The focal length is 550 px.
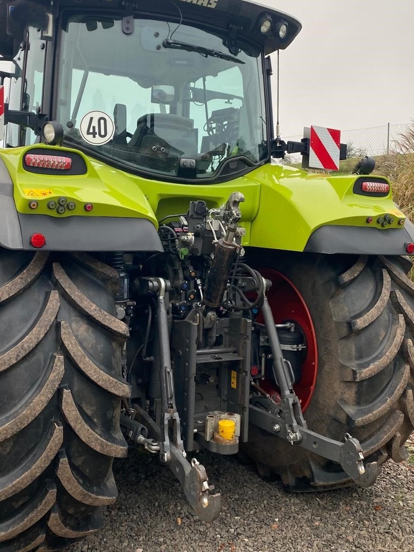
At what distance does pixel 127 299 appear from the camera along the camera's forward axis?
100.0 inches

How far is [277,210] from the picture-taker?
2.79 metres

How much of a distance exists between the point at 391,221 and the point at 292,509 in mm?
1490

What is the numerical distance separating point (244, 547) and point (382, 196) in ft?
5.92

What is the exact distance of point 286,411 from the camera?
256 cm

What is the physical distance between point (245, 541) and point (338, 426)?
66 cm

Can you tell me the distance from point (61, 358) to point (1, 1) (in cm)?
212

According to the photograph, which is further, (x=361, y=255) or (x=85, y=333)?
(x=361, y=255)

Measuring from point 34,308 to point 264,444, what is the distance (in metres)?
1.59

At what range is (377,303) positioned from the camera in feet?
8.69

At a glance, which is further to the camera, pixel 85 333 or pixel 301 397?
pixel 301 397

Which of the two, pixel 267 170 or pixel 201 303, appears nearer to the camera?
pixel 201 303

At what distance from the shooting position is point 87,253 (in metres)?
2.16

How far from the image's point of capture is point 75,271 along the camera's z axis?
2.10 m

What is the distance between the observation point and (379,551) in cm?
249

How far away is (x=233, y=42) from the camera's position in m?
3.03

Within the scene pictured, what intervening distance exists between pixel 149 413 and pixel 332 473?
0.94 meters

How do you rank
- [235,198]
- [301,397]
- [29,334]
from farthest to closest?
[301,397] → [235,198] → [29,334]

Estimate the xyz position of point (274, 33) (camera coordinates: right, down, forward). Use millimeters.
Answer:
(383, -1385, 3075)

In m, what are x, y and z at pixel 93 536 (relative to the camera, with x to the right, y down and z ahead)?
(-0.50, 1.14, 2.46)

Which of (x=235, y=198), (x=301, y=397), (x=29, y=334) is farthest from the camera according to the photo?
(x=301, y=397)

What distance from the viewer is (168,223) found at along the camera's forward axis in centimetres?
275

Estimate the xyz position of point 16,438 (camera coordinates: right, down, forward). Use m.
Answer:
(-0.66, 0.56, 1.89)
